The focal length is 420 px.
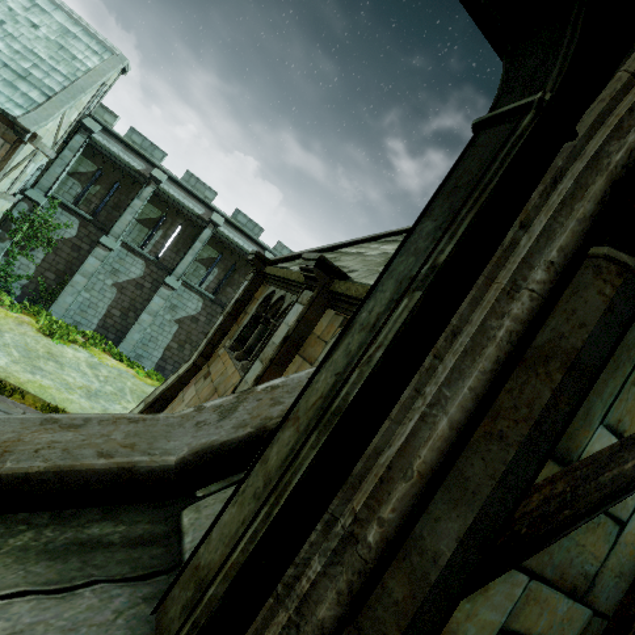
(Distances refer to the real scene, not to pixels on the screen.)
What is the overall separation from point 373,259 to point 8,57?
2013cm

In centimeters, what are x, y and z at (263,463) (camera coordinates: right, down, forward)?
(-16, 45, 128)

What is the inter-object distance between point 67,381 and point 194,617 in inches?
769

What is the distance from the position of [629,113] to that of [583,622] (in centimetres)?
212

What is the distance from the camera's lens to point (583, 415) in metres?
1.48

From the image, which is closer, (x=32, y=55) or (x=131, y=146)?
(x=32, y=55)

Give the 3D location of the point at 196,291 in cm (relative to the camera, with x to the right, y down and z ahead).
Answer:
(-719, -147, 2623)

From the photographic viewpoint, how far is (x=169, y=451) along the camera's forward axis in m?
1.89

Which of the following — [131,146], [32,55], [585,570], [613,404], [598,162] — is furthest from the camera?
[131,146]

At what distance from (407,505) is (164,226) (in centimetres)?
2640

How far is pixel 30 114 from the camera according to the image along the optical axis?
18.6 m

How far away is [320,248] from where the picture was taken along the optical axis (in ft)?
37.7

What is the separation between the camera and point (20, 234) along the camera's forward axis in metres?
22.4

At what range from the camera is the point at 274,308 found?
9.53m

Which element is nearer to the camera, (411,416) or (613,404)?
(411,416)

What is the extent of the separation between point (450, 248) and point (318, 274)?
17.5ft

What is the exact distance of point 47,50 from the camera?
67.2 ft

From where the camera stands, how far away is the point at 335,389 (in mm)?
1178

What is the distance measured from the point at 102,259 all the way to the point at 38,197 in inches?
155

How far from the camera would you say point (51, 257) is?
77.1 ft

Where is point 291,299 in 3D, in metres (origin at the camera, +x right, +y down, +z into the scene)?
(-0.48, -0.34, 8.57)

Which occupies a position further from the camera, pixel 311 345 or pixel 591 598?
pixel 311 345

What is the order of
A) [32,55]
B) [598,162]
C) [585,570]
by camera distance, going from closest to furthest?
[598,162] < [585,570] < [32,55]
